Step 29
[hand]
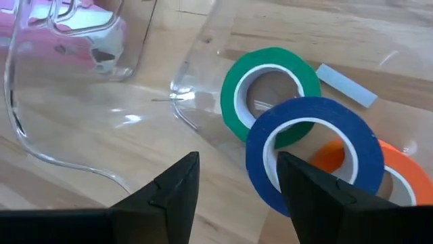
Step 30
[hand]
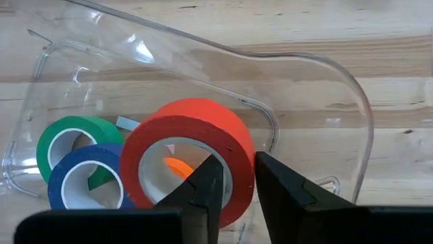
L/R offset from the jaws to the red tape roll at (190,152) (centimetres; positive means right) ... -4
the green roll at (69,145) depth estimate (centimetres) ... 19
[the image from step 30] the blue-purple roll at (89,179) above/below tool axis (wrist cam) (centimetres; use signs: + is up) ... -5
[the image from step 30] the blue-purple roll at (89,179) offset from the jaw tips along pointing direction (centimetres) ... 5
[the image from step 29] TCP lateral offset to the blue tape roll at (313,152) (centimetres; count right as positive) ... +5
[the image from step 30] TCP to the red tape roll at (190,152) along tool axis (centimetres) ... 8
